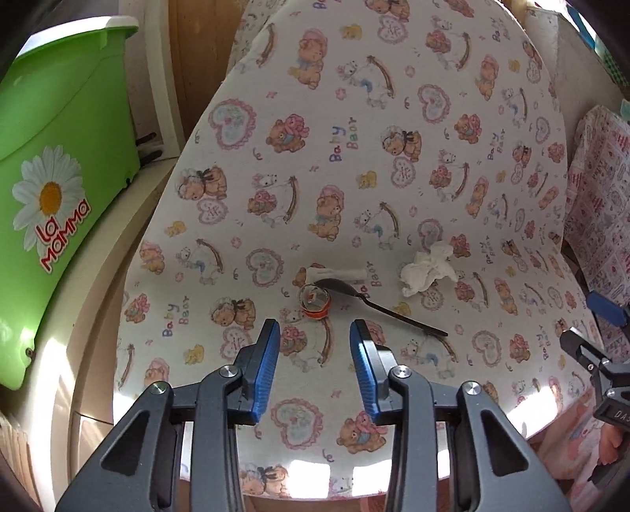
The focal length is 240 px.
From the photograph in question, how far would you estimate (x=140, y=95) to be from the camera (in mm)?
246

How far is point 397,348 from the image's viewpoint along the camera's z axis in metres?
0.169

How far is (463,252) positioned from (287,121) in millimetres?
223

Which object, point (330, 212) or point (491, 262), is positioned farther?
point (491, 262)

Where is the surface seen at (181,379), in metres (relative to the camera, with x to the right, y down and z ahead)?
(-0.098, 0.087, 0.145)

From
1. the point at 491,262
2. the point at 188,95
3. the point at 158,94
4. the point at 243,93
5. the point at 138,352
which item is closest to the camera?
the point at 243,93

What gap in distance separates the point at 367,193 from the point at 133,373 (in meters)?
0.253

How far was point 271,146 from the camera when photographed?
0.526 feet

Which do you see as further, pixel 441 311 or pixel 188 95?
pixel 188 95

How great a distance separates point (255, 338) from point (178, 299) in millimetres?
82

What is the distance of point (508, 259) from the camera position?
0.233 m

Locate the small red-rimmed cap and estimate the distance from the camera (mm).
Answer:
(315, 302), 183 mm

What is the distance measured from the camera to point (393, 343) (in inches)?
6.75

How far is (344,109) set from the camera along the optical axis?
161mm

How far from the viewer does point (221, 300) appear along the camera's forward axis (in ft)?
0.628

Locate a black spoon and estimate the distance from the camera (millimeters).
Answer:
(338, 286), 183 millimeters

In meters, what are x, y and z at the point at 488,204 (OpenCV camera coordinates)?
(0.202, -0.067, 0.220)

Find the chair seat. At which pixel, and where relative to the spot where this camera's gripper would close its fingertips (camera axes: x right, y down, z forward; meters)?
[393,157], offset (0.070, -0.127, 0.057)

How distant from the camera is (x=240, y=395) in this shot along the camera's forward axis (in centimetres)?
7.0

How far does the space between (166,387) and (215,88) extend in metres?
0.541
